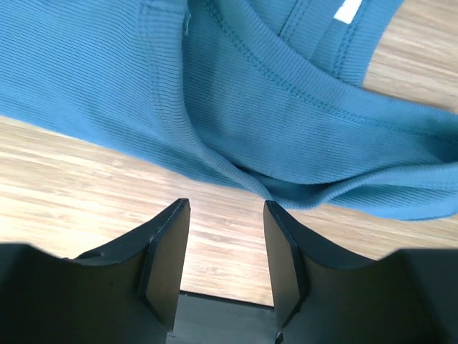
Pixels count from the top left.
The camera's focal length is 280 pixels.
- From the camera's view, which way would the small white label at 346,14 have to be slid to move it toward the gripper, right or left? Answer in JSON.
- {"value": "left"}
- If horizontal pixel positions are counted from the image's left edge, is the small white label at 346,14's value smaller or larger than the gripper's? Answer in JSON.
- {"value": "larger"}
